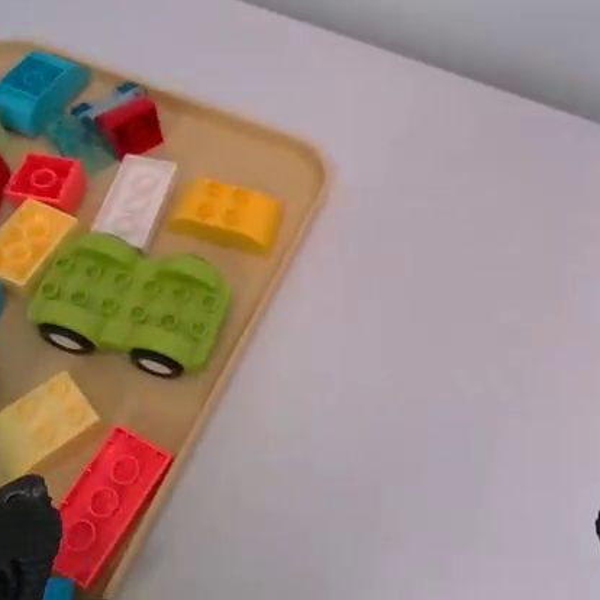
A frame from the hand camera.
Left or right: which way must the jaws travel to line up with the blocks at <115, 497>? Reply in plain English. Left for the blocks at <115, 497>.
